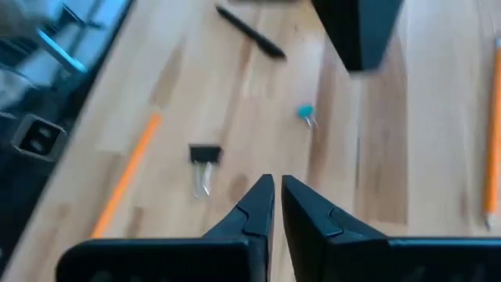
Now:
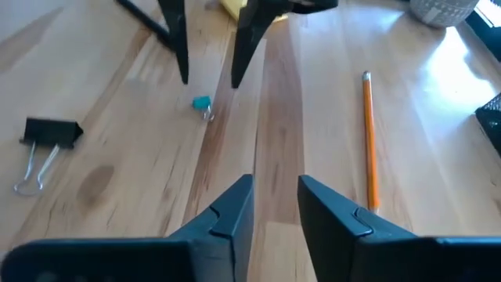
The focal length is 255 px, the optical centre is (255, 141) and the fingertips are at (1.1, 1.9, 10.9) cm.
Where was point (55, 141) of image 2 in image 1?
[207, 159]
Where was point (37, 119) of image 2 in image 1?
[195, 146]
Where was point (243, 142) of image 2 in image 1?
[345, 145]
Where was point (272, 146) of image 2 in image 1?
[374, 148]
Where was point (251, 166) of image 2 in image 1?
[354, 169]
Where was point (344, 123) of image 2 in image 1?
[459, 112]
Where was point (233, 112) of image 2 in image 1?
[334, 117]
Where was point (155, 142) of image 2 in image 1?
[272, 151]
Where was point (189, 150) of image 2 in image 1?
[299, 157]
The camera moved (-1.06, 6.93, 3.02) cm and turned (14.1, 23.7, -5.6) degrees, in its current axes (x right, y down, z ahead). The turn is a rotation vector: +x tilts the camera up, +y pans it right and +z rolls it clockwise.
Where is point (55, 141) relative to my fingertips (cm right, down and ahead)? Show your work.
In image 1: (207, 159)
Lens distortion: small
With the camera's turn undone = (207, 159) rotated by (-14.1, -23.7, 5.6) degrees = (68, 224)
Shift in y = 224 − 141 = 83 px
Pixels from centre = 224 − 141 = 83 px
Depth = (focal length × move down − pixels from centre × move ahead) ÷ shift = (255 × 6.93 − 83 × 3.02) ÷ 83 = (1767.15 − 250.66) ÷ 83 = 1516.49 ÷ 83 = 18.3 cm
Right of the camera = (x − centre x) × depth ÷ focal length = (55 − 255) × 18.3 ÷ 255 = -14.4 cm
Down from the camera = (y − centre y) × depth ÷ focal length = (141 − 141) × 18.3 ÷ 255 = 0.0 cm
Offset = (right, down, depth) − fingertips = (-14.4, 0.0, 18.3) − (1.1, 1.9, 10.9) = (-15.5, -1.9, 7.4) cm
Is that point where the fingertips would close? no
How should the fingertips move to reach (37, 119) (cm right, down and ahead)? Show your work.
In image 1: (195, 146)
Lens distortion: small
With the camera's turn undone = (195, 146) rotated by (-14.1, -23.7, 5.6) degrees = (54, 206)
Shift in y = 206 − 119 = 87 px
Pixels from centre = 206 − 141 = 65 px
Depth = (focal length × move down − pixels from centre × move ahead) ÷ shift = (255 × 6.93 − 65 × 3.02) ÷ 87 = (1767.15 − 196.3) ÷ 87 = 1570.85 ÷ 87 = 18.1 cm
Right of the camera ≈ -15.7 cm
Down from the camera ≈ -1.6 cm
Offset = (right, down, depth) − fingertips = (-15.7, -1.6, 18.1) − (1.1, 1.9, 10.9) = (-16.8, -3.5, 7.2) cm
Is that point where the fingertips would close? no
